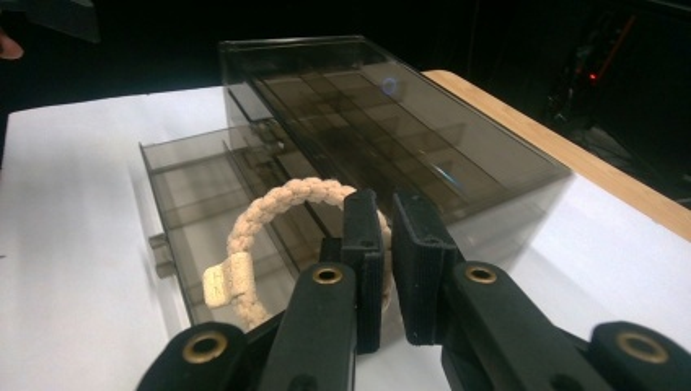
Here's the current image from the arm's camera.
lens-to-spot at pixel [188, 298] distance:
8.1 inches
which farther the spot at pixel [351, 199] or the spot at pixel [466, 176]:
the spot at pixel [466, 176]
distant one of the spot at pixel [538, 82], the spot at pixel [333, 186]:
the spot at pixel [538, 82]
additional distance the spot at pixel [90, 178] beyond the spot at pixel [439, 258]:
9.0 inches
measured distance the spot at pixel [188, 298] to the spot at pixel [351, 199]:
6.1 inches
